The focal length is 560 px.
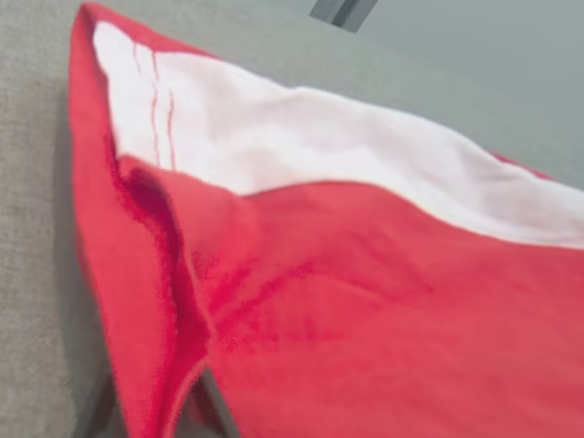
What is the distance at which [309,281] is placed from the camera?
135 millimetres

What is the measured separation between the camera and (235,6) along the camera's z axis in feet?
0.869

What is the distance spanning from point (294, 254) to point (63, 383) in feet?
0.203

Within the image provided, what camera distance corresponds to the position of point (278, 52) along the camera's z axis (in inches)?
9.61

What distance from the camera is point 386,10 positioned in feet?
2.192

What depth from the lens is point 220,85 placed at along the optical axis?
160mm

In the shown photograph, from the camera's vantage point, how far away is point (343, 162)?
16.3 cm

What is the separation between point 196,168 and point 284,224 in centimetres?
2.7

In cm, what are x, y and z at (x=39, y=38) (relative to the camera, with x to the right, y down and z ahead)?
(-7.4, -5.5, 16.7)

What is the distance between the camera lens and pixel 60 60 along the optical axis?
16.4 cm

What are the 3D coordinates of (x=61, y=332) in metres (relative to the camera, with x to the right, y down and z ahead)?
(-0.044, 0.021, 0.101)

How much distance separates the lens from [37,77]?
0.497ft

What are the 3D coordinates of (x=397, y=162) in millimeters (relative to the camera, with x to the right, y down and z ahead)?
(28, -15, 173)

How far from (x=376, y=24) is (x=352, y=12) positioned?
3.3 centimetres

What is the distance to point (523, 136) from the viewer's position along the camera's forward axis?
1.105 ft

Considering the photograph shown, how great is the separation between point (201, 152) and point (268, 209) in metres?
0.023
